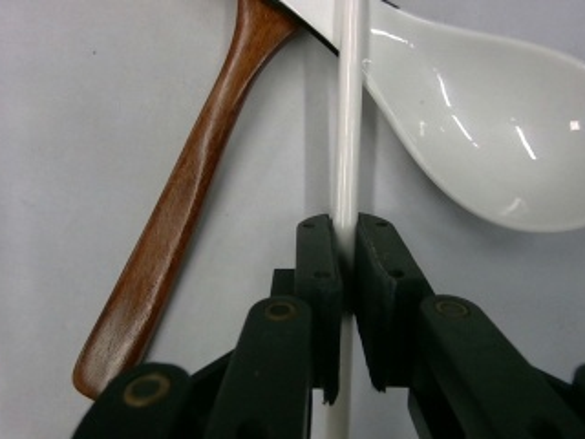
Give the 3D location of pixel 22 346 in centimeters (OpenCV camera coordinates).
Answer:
(-8.3, 3.9, 12.4)

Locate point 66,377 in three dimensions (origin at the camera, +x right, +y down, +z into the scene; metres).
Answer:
(-0.069, 0.048, 0.123)

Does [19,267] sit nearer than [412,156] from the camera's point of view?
No

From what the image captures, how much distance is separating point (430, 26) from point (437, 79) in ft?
0.043

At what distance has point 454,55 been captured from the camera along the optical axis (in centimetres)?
9.5

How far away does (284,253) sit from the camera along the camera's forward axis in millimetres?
113

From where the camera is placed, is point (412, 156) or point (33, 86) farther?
point (33, 86)

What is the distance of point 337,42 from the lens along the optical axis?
84mm

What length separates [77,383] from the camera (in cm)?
11.6

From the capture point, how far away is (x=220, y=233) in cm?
11.5

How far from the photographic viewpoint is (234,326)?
0.379ft

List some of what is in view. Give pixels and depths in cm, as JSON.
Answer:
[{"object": "white ceramic spoon", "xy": [507, 138], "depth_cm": 9.3}, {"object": "thin white chopstick", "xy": [348, 108], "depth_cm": 8.6}]

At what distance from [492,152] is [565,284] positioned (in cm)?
4.4

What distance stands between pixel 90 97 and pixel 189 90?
30mm

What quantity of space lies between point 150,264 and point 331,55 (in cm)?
7.7

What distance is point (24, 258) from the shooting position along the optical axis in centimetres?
12.3

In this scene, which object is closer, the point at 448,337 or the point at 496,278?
the point at 448,337

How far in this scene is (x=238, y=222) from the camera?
0.376 ft
